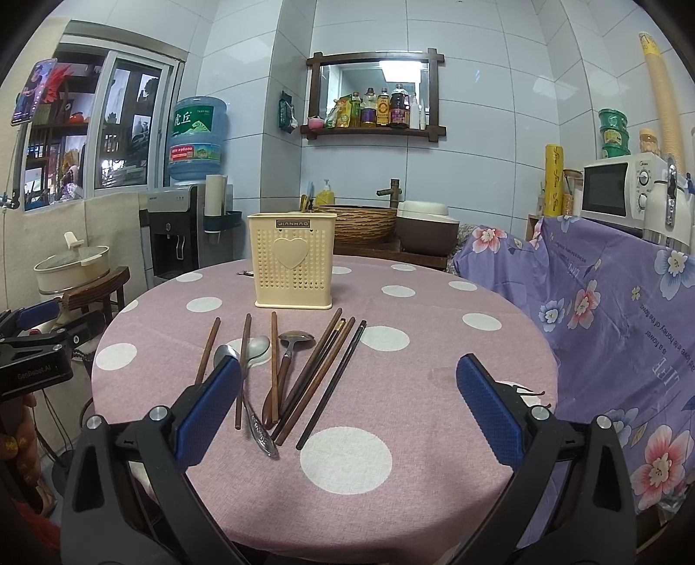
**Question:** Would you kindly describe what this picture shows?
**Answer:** A gripper with blue pads reaches over a round table with a pink polka-dot cloth, where chopsticks and spoons lie in front of a cream perforated basket in a tiled kitchen area.

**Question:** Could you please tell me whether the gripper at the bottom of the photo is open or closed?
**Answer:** It is open.

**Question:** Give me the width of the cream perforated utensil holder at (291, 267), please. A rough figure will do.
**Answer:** 5 in

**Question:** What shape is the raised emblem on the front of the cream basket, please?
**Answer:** A heart.

